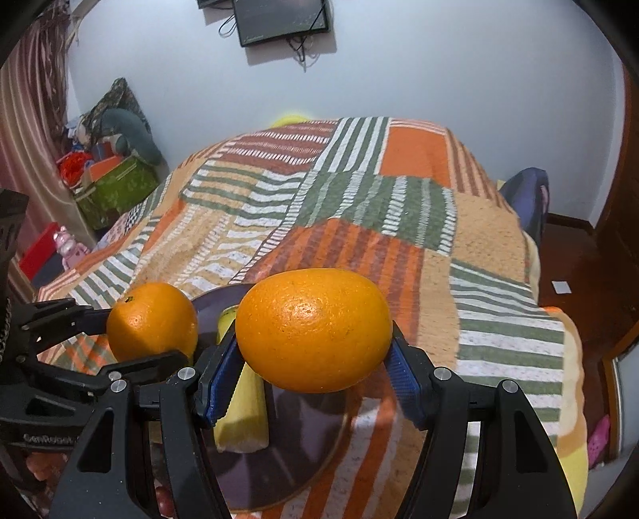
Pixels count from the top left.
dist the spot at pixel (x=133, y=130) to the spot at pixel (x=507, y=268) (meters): 1.69
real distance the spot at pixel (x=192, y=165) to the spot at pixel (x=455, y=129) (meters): 1.13
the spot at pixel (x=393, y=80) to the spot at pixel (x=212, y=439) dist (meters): 1.23
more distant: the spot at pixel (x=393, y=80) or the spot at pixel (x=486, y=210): spot at pixel (x=393, y=80)
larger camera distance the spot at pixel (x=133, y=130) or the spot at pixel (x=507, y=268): spot at pixel (x=133, y=130)
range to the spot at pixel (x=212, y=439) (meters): 0.14
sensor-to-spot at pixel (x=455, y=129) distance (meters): 0.90
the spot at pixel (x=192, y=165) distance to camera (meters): 0.40
